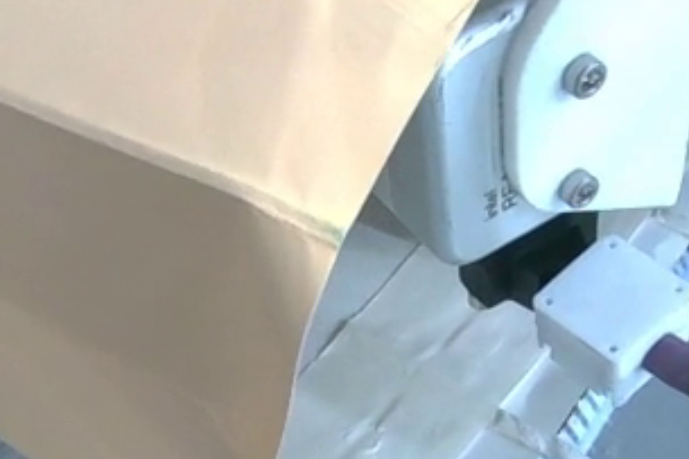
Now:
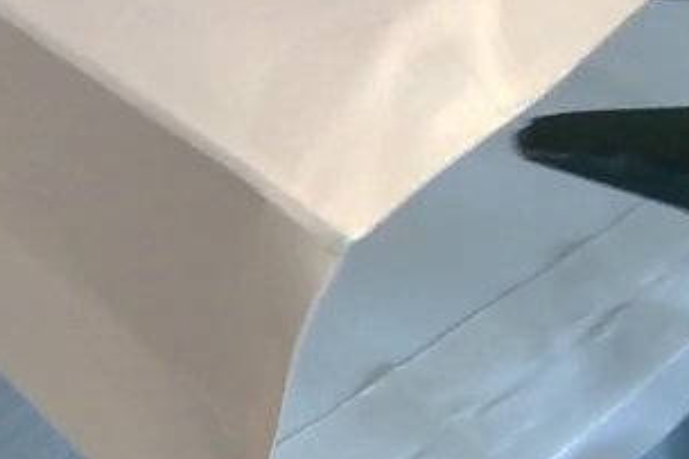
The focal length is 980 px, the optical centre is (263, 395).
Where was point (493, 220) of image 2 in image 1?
hidden
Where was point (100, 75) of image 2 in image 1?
moved
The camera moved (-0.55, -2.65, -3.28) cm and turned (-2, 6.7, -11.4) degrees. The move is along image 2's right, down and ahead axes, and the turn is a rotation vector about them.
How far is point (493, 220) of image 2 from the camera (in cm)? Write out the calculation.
In image 1: hidden, so can't triangulate
Depth ≈ 24.8 cm
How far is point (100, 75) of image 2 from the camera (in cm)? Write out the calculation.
In image 1: it moved, so can't triangulate
Depth ≈ 10.3 cm
